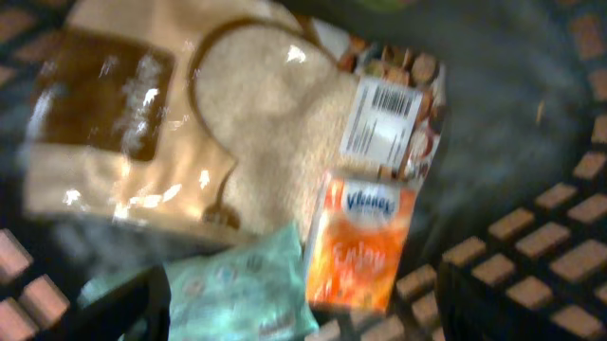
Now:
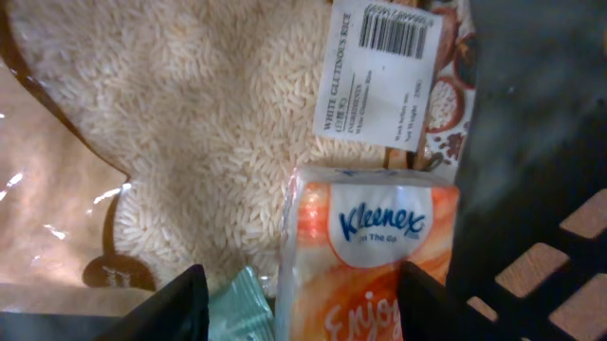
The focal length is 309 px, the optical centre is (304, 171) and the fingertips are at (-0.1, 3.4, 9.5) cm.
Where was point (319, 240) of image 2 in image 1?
[335, 207]
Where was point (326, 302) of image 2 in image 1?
[335, 239]
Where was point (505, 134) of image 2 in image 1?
[463, 167]
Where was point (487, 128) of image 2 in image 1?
[451, 161]
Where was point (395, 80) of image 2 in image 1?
[390, 126]
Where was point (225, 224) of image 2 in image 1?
[283, 195]
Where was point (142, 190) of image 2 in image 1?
[242, 170]
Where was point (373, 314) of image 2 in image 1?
[362, 254]
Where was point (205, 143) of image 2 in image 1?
[279, 150]
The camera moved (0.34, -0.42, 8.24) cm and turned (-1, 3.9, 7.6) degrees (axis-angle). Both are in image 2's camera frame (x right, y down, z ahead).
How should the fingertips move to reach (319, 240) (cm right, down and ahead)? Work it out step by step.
Match in image 1: (335, 207)
Lens distortion: small
Corrected for the turn = (335, 207) rotated by (1, -3.9, -7.6) degrees = (318, 198)
Disparity in y = 198 − 240 = -42 px
Pixels from centre = 198 − 171 = 27 px
Depth = (focal length × move down − pixels from centre × move ahead) ÷ disparity = (309 × (-0.42) − 27 × 8.24) ÷ (-42) = (-129.78 − 222.48) ÷ (-42) = -352.26 ÷ (-42) = 8.4 cm
Right of the camera = (x − centre x) × depth ÷ focal length = (319 − 304) × 8.4 ÷ 309 = 0.4 cm
Down from the camera = (y − centre y) × depth ÷ focal length = (240 − 171) × 8.4 ÷ 309 = 1.9 cm
Offset = (right, down, depth) − fingertips = (0.4, 1.9, 8.4) − (-0.1, 3.4, 9.5) = (0.5, -1.5, -1.1) cm
Between the fingers? no
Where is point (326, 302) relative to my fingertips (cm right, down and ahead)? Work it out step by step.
Match in image 1: (335, 239)
Lens distortion: small
Corrected for the turn = (335, 239) rotated by (1, -3.9, -7.6) degrees = (322, 230)
Disparity in y = 230 − 302 = -72 px
Pixels from centre = 230 − 171 = 59 px
Depth = (focal length × move down − pixels from centre × move ahead) ÷ disparity = (309 × (-0.42) − 59 × 8.24) ÷ (-72) = (-129.78 − 486.16) ÷ (-72) = -615.94 ÷ (-72) = 8.6 cm
Right of the camera = (x − centre x) × depth ÷ focal length = (326 − 304) × 8.6 ÷ 309 = 0.6 cm
Down from the camera = (y − centre y) × depth ÷ focal length = (302 − 171) × 8.6 ÷ 309 = 3.6 cm
Offset = (right, down, depth) − fingertips = (0.6, 3.6, 8.6) − (-0.1, 3.4, 9.5) = (0.7, 0.2, -0.9) cm
Between the fingers? yes
